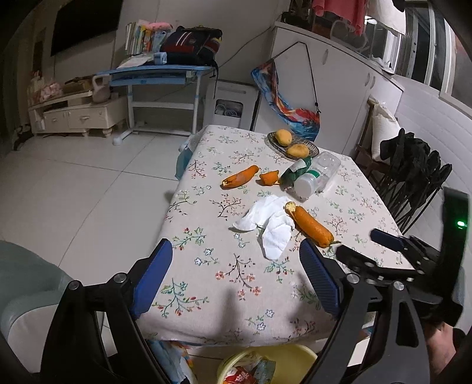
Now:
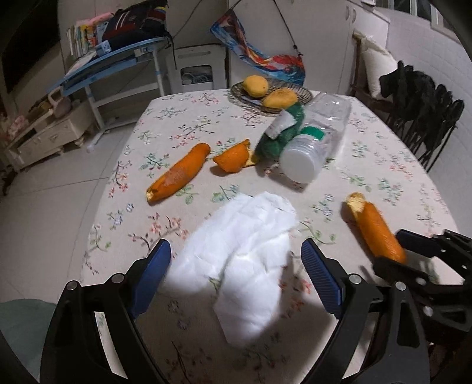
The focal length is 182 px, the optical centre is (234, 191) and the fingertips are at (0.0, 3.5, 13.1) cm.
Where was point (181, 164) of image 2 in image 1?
[243, 172]
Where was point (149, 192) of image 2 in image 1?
[224, 182]
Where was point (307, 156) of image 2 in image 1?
[309, 183]
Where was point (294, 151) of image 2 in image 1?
[303, 179]
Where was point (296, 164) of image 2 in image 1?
[302, 186]
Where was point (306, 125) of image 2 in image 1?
[311, 169]
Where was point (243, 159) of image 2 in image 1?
[274, 180]
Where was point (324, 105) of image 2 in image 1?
[323, 160]
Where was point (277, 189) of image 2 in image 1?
[290, 198]
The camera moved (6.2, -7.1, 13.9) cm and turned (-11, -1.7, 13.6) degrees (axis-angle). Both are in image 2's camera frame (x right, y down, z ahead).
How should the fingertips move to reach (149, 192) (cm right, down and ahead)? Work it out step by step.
In image 1: (224, 182)
Lens distortion: too large to triangulate
Estimated depth ~ 15.7 cm
Right of the camera ~ -8.0 cm
Down from the camera ~ 0.1 cm
From the fingertips = (right, down, depth) - fingertips = (-8.0, 0.1, 15.7) - (0.0, 3.5, 13.1) = (-8.0, -3.4, 2.6) cm
Would closing now pinch that exact spot? no
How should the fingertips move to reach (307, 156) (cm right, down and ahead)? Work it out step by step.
In image 1: (309, 183)
Lens distortion: small
Without the rotation = (309, 183) rotated by (11, 1.7, -13.6) degrees = (310, 128)
Shift in y = 128 - 156 = -28 px
Pixels from centre = 128 - 191 = -63 px
Depth = (focal length * move down - pixels from centre * move ahead) / shift = (182 * (-7.1) - (-63) * 13.9) / (-28) = (-1292.2 - (-875.7)) / (-28) = -416.5 / (-28) = 14.9 cm
Right of the camera ~ 6.3 cm
Down from the camera ~ -3.1 cm
From the fingertips = (right, down, depth) - fingertips = (6.3, -3.1, 14.9) - (0.0, 3.5, 13.1) = (6.3, -6.6, 1.8) cm
Would closing now pinch that exact spot? no
